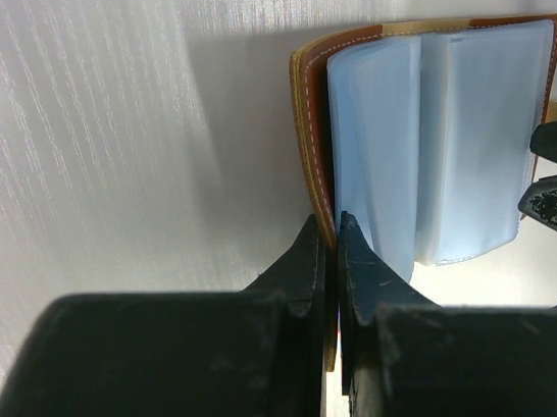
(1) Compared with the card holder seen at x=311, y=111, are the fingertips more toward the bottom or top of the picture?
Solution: bottom
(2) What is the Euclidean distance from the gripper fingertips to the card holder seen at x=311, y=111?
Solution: 0.058 m
